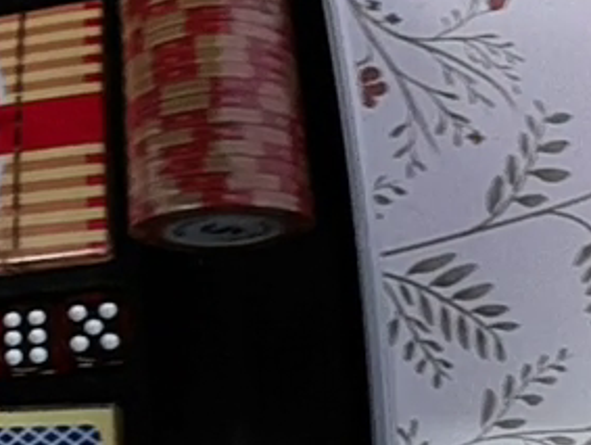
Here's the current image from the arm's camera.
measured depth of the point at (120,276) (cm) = 15.6
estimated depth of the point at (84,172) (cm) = 15.4
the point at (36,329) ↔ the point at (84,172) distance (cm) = 3.7
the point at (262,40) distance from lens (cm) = 14.6
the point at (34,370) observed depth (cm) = 14.9
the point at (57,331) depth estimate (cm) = 15.1
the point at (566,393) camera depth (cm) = 17.1
